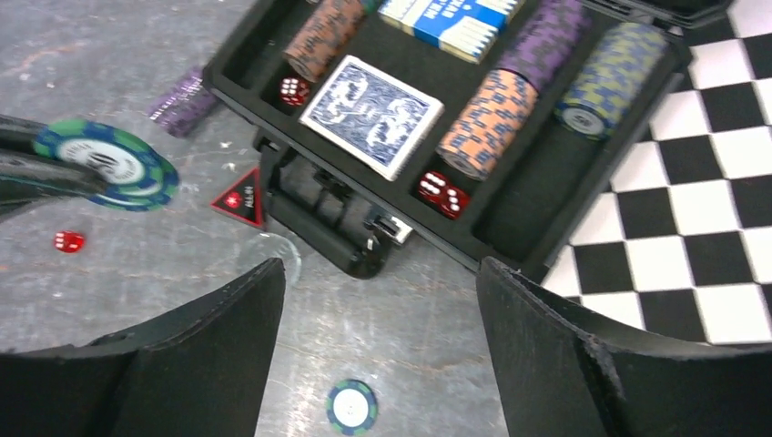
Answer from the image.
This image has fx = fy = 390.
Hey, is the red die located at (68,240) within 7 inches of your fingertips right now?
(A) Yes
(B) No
B
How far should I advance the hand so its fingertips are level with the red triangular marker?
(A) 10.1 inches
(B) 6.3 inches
B
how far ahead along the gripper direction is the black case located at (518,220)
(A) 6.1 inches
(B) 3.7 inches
B
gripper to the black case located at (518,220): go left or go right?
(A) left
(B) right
B
